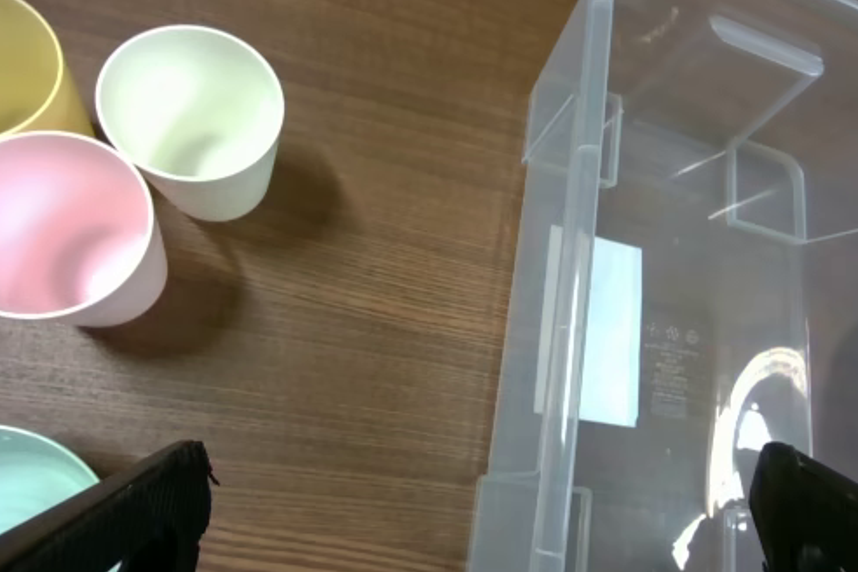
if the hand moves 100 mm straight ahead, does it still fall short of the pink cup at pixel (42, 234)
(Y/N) Y
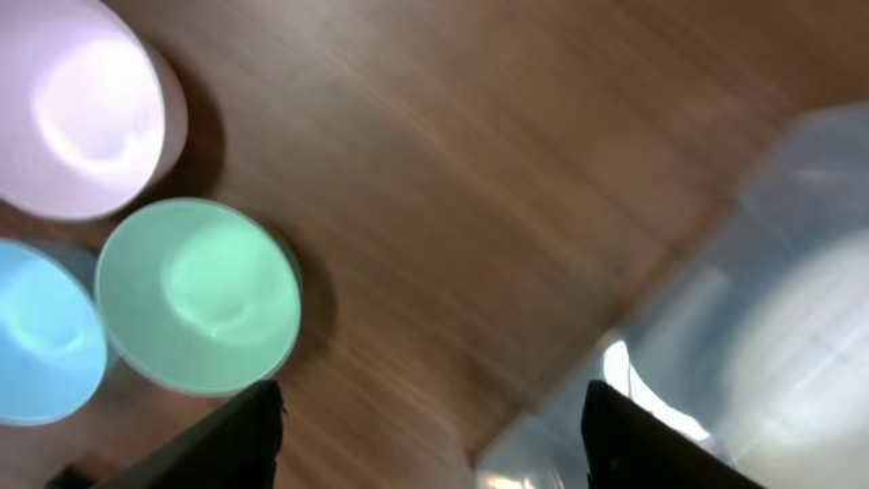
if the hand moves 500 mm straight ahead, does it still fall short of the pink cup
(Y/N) N
